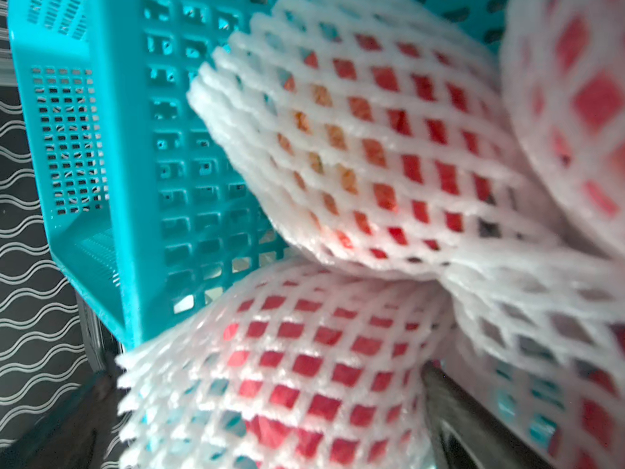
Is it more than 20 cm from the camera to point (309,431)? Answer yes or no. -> no
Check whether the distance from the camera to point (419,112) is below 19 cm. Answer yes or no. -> yes
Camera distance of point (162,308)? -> ~11.9 cm
